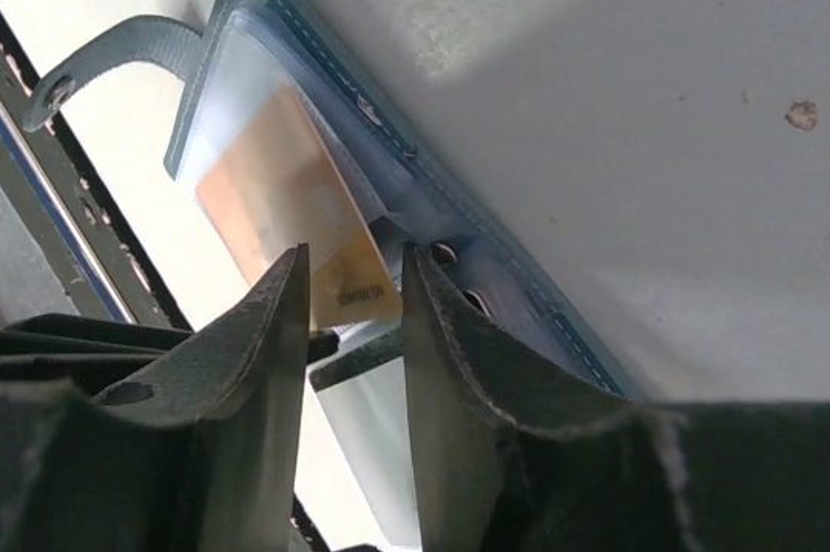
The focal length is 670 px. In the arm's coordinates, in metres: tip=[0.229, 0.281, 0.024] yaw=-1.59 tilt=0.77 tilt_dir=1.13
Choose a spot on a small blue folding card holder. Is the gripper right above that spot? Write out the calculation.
Small blue folding card holder: pixel (267, 39)
Where the gripper would land: (355, 260)
Gap right in the picture ≈ -0.023 m
Gap up in the picture ≈ 0.046 m
Picture right, in the arm's axes = (cos(yaw), sin(yaw)) = (cos(-1.59), sin(-1.59)) = (-0.019, -1.000)
Picture up, in the arm's axes = (-sin(yaw), cos(yaw)) = (1.000, -0.019)
Move = gap right * picture right + gap up * picture up = -0.023 * (-0.019, -1.000) + 0.046 * (1.000, -0.019) = (0.046, 0.022) m
Goal = tip + move = (0.229, 0.281) + (0.046, 0.022) = (0.275, 0.303) m
Length of the move = sqrt(0.046^2 + 0.022^2) = 0.051 m
Lined up (within 0.02 m)? 0.051 >= 0.02, so no
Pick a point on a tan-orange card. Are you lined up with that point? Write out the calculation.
Tan-orange card: pixel (272, 191)
Where the gripper would land: (355, 260)
Gap right in the picture ≈ -0.025 m
Gap up in the picture ≈ 0.007 m
Picture right, in the arm's axes = (cos(yaw), sin(yaw)) = (cos(-1.59), sin(-1.59)) = (-0.019, -1.000)
Picture up, in the arm's axes = (-sin(yaw), cos(yaw)) = (1.000, -0.019)
Move = gap right * picture right + gap up * picture up = -0.025 * (-0.019, -1.000) + 0.007 * (1.000, -0.019) = (0.007, 0.025) m
Goal = tip + move = (0.229, 0.281) + (0.007, 0.025) = (0.236, 0.306) m
Length of the move = sqrt(0.007^2 + 0.025^2) = 0.026 m
Lined up (within 0.02 m)? 0.026 >= 0.02, so no
